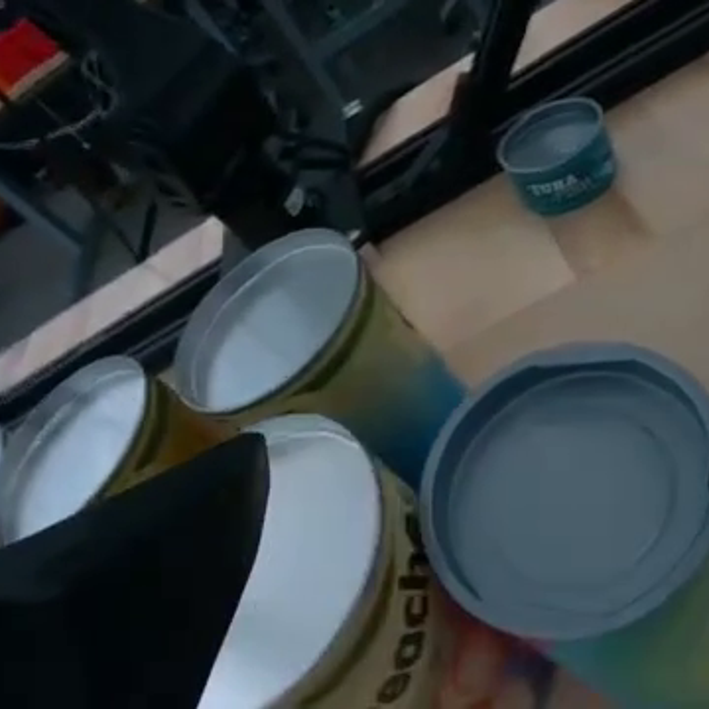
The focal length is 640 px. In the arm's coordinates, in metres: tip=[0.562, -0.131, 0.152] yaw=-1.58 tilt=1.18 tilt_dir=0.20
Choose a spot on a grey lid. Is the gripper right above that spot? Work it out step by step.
Grey lid: pixel (574, 473)
Spot straight below the gripper: (556, 533)
Offset right in the picture ≈ 0.006 m
Offset up in the picture ≈ 0.011 m
Picture right, in the arm's axes = (cos(yaw), sin(yaw)) = (cos(-1.58), sin(-1.58)) = (-0.009, -1.000)
Picture up, in the arm's axes = (-sin(yaw), cos(yaw)) = (1.000, -0.009)
Move = offset right * picture right + offset up * picture up = 0.006 * (-0.009, -1.000) + 0.011 * (1.000, -0.009) = (0.011, -0.006) m
New position = tip + move = (0.562, -0.131) + (0.011, -0.006) = (0.573, -0.137) m
Length of the move = sqrt(0.011^2 + (-0.006)^2) = 0.013 m
Lined up (within 0.02 m)? 0.013 < 0.02, so yes
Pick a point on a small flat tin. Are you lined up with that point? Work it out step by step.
Small flat tin: pixel (562, 154)
Spot straight below the gripper: (556, 533)
Offset right in the picture ≈ 0.008 m
Offset up in the picture ≈ 0.275 m
Picture right, in the arm's axes = (cos(yaw), sin(yaw)) = (cos(-1.58), sin(-1.58)) = (-0.009, -1.000)
Picture up, in the arm's axes = (-sin(yaw), cos(yaw)) = (1.000, -0.009)
Move = offset right * picture right + offset up * picture up = 0.008 * (-0.009, -1.000) + 0.275 * (1.000, -0.009) = (0.275, -0.010) m
New position = tip + move = (0.562, -0.131) + (0.275, -0.010) = (0.837, -0.141) m
Length of the move = sqrt(0.275^2 + (-0.010)^2) = 0.275 m
Lined up (within 0.02 m)? 0.275 >= 0.02, so no
